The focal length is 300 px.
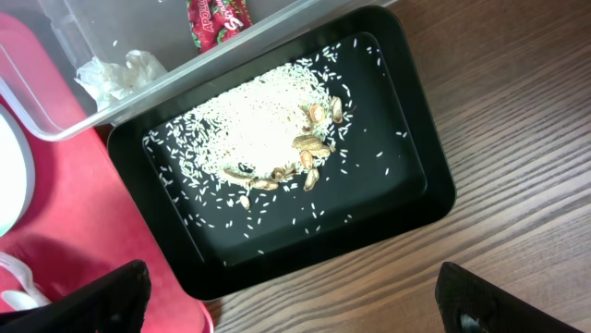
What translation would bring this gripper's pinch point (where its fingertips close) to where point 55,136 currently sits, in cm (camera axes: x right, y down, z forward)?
(-15.8, -5.4, 10.3)

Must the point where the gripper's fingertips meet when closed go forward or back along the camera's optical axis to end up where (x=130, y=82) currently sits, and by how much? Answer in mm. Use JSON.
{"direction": "forward", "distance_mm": 127}

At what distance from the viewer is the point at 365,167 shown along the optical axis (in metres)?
0.290

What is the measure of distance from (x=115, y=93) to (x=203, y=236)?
169mm

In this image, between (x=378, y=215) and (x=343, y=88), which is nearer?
(x=343, y=88)

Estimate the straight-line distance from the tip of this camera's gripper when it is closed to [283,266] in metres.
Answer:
0.213

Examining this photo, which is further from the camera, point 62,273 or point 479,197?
point 62,273

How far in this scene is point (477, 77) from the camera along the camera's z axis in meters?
0.267

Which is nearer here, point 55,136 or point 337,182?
point 55,136

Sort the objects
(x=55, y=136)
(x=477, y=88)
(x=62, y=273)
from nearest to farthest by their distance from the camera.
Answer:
(x=55, y=136)
(x=477, y=88)
(x=62, y=273)

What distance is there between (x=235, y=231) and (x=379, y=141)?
172 millimetres

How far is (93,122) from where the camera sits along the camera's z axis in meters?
0.200

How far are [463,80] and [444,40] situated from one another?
40 millimetres

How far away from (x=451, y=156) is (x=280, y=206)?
6.78 inches

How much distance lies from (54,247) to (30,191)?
0.226 ft

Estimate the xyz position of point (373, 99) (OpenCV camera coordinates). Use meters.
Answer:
(0.075, -0.061, 0.276)

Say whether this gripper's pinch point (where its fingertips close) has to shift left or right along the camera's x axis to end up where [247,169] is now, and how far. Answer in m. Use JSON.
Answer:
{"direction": "left", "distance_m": 0.044}

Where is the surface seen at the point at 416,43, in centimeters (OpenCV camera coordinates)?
(11.1, -10.8, 26.6)

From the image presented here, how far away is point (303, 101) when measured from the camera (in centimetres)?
27.8

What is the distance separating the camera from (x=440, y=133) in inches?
11.03

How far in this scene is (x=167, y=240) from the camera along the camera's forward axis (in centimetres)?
29.4

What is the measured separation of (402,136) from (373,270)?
0.143 metres

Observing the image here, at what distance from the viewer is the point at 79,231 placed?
1.080 feet

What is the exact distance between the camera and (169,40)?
10.83 inches

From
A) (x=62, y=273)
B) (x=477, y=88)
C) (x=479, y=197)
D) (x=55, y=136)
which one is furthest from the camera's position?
(x=62, y=273)

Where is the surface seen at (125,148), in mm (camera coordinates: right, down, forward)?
(-157, -16, 280)

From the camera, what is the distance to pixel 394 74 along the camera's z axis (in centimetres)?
26.4
